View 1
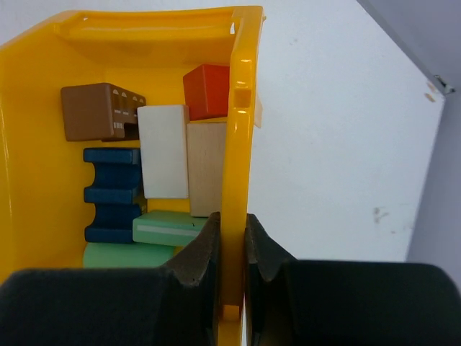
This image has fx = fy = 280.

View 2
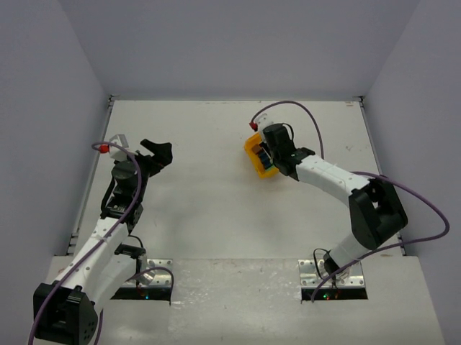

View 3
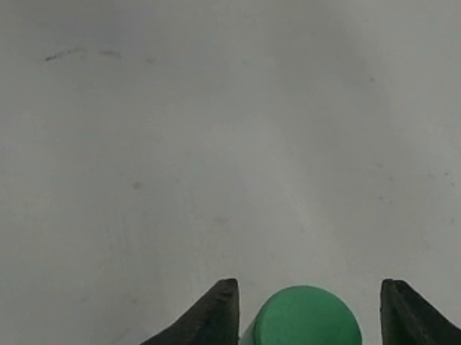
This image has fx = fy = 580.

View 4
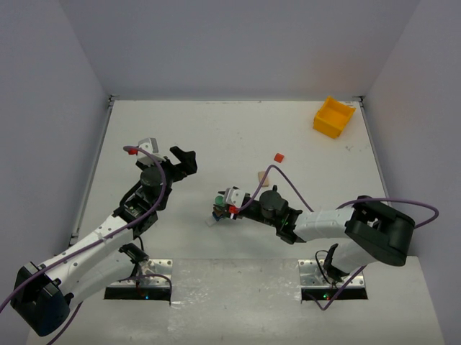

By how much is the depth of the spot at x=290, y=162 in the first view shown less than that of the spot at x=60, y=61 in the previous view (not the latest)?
0.048 m
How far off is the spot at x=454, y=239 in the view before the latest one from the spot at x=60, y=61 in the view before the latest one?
approximately 0.261 m
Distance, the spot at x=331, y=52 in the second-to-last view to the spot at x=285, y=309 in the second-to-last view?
approximately 0.303 m
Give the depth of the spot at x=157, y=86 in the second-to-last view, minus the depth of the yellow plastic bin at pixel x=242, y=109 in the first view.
0.261 m
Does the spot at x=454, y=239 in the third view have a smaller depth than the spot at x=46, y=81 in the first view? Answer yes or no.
no
